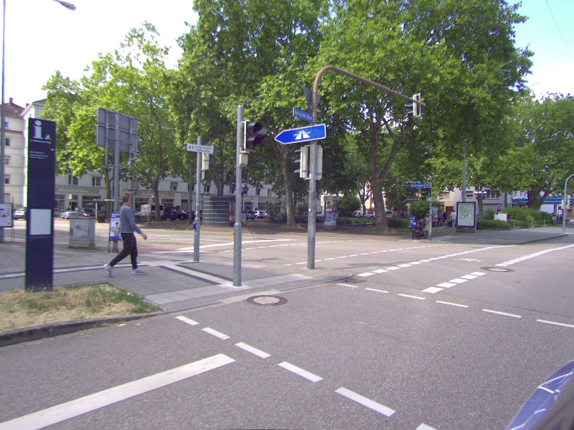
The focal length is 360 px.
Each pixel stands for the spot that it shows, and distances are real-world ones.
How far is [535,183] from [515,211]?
24037 mm

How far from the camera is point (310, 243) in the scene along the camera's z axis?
54.1 feet

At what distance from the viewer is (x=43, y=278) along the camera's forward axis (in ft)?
22.3

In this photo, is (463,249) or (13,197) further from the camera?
(13,197)

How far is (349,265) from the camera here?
33.7ft

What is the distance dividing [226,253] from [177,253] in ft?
5.69

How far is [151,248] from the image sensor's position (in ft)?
46.2

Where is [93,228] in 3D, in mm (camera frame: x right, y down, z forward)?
(-6531, 425, 11596)

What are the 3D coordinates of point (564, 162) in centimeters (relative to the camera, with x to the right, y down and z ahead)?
(3924, -726, 5322)

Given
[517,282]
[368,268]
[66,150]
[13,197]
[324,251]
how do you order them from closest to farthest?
[517,282] < [368,268] < [324,251] < [66,150] < [13,197]

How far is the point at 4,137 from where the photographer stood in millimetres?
55301

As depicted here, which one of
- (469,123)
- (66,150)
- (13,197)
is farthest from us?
(13,197)

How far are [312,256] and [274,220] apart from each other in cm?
2740

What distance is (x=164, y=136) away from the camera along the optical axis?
38.6m

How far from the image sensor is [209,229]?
3025cm

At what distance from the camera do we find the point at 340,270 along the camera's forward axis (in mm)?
9080

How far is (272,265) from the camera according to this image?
9.88 metres

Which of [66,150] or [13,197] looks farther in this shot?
[13,197]

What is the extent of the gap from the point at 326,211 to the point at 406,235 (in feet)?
24.1

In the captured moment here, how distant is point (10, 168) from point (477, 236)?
66.6m

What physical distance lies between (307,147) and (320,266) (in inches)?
824

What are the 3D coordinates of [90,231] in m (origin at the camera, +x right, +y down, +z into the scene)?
(-6.55, 0.54, 11.50)

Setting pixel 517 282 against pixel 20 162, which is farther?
pixel 20 162
